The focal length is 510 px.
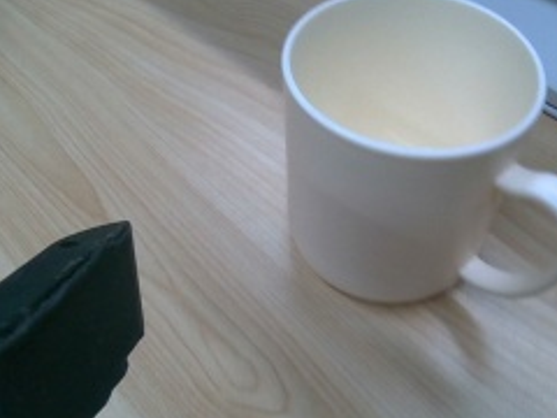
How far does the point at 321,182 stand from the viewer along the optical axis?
15.8 centimetres

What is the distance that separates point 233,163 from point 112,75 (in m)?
0.10

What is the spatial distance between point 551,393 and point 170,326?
0.478 ft

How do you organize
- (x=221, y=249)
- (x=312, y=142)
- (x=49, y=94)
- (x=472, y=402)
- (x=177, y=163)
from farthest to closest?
(x=49, y=94)
(x=177, y=163)
(x=221, y=249)
(x=472, y=402)
(x=312, y=142)

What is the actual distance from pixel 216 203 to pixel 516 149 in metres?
0.14

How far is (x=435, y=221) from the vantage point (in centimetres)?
15.2

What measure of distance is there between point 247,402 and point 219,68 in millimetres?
187

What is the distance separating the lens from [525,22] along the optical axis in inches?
11.08

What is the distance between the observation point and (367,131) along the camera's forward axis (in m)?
0.21

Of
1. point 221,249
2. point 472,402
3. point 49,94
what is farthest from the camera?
point 49,94

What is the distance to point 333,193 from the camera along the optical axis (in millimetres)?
158

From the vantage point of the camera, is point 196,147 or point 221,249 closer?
point 221,249

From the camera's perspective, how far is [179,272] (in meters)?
0.22

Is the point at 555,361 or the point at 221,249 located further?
the point at 221,249

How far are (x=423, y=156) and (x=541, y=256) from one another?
0.12 metres

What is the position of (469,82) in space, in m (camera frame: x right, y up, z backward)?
(0.072, 0.048, -0.181)

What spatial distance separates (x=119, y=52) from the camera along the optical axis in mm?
307

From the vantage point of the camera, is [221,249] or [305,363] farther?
[221,249]

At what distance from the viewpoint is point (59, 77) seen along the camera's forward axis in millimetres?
296

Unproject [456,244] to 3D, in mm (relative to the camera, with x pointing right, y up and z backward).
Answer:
(60, -12, -166)

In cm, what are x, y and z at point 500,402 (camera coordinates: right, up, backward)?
(8.0, -7.0, -17.5)

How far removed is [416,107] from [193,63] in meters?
0.15

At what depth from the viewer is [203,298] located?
0.21 metres
